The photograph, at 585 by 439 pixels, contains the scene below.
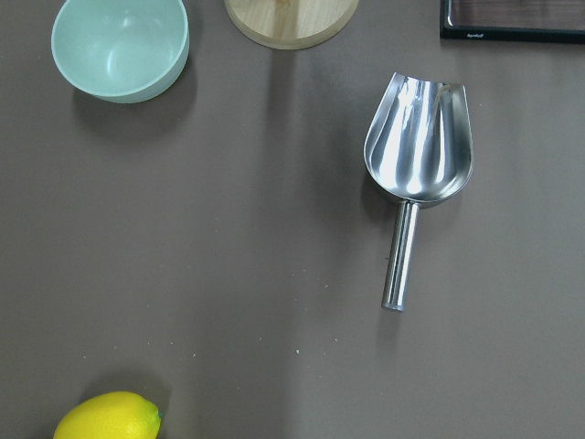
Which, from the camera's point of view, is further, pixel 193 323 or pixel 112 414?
pixel 193 323

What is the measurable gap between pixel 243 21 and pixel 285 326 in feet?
1.045

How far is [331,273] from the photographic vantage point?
40.2 centimetres

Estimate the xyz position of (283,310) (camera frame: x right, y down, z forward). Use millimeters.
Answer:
(-9, 87, 398)

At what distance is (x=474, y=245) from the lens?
399 mm

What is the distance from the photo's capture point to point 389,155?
1.290 feet

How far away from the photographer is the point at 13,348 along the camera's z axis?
16.04 inches

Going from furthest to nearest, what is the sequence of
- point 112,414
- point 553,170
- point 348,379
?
1. point 553,170
2. point 348,379
3. point 112,414

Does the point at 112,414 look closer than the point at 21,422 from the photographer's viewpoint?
Yes

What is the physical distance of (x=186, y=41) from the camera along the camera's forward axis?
405mm

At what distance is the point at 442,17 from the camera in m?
0.435

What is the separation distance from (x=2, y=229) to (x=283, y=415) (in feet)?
1.111

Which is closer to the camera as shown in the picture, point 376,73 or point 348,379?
point 348,379

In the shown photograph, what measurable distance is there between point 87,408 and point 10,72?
1.215 feet

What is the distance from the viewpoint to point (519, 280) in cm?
39.0

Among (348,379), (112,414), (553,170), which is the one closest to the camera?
(112,414)

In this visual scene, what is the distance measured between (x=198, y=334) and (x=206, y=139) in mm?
195

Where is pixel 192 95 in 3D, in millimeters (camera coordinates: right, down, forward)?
(-107, -130, 448)

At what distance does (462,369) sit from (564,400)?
90 mm

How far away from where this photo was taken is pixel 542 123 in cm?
41.7

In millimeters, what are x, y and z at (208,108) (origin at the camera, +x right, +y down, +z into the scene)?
(-89, -115, 444)

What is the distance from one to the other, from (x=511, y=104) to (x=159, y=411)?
45.0 cm

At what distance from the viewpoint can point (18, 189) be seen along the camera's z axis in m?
0.440
